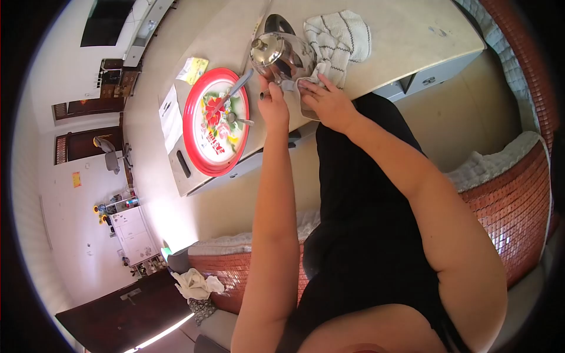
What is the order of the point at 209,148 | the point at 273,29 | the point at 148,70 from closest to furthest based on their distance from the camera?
the point at 273,29, the point at 209,148, the point at 148,70

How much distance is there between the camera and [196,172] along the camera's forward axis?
72.7 cm

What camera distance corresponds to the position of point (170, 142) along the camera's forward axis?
0.79m

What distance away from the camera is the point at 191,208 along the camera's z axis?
1689mm

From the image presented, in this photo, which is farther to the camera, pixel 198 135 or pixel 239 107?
pixel 198 135

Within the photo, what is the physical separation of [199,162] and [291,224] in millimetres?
486

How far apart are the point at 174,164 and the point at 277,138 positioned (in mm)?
766

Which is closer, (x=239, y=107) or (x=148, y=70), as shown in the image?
(x=239, y=107)

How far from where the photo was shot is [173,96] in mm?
730

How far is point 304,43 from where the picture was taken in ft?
1.16

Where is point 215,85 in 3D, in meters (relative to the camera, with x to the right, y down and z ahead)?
(-0.279, -0.340, 0.586)

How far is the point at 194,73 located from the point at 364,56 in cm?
60.6

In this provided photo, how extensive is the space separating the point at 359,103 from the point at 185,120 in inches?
28.56

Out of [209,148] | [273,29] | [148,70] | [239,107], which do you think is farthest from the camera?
[148,70]

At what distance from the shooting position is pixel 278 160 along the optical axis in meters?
0.33

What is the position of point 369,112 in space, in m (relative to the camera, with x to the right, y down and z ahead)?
(0.311, -0.242, 0.626)

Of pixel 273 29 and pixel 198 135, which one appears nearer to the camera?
pixel 273 29

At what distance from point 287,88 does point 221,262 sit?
3.071 ft

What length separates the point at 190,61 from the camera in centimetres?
56.4

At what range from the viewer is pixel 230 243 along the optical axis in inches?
36.69

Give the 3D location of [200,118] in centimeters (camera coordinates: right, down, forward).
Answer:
(-36.0, -22.8, 64.6)

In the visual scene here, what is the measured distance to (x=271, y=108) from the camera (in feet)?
1.08

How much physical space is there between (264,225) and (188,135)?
0.59 meters
